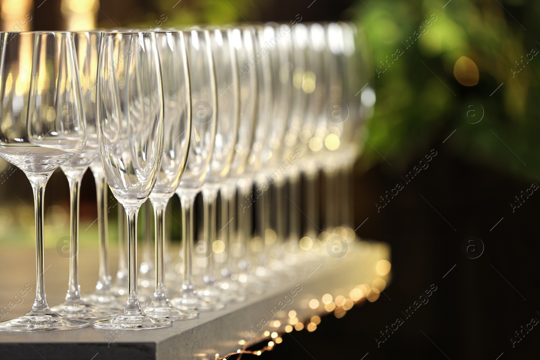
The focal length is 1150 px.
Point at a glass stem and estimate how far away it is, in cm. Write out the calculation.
Position in the image: (39, 215)
Edges: (37, 173), (40, 312)
Apparent size = sqrt((40 - 37)^2 + (312 - 173)^2) = 139 px
Real size ≈ 11.3 cm
Distance = focal length * real size / apparent size = 1150 * 11.3 / 139 = 93.5 cm
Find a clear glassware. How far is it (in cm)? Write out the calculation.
Position in the image: (130, 144)
Edges: (128, 34), (132, 327)
Apparent size = sqrt((132 - 128)^2 + (327 - 34)^2) = 293 px
Real size ≈ 23.0 cm
Distance = focal length * real size / apparent size = 1150 * 23.0 / 293 = 90.3 cm
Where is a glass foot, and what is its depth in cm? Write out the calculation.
Position in the image: (132, 322)
Edges: (93, 323), (171, 321)
Apparent size = sqrt((171 - 93)^2 + (323 - 321)^2) = 78 px
Real size ≈ 6.3 cm
Distance = focal length * real size / apparent size = 1150 * 6.3 / 78 = 92.9 cm
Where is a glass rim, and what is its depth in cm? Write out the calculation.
Position in the image: (127, 33)
Edges: (101, 33), (155, 32)
Apparent size = sqrt((155 - 101)^2 + (33 - 32)^2) = 54 px
Real size ≈ 4.3 cm
Distance = focal length * real size / apparent size = 1150 * 4.3 / 54 = 91.6 cm
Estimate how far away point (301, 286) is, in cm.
121.0
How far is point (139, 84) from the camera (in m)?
0.90
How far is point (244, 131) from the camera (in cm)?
114.5
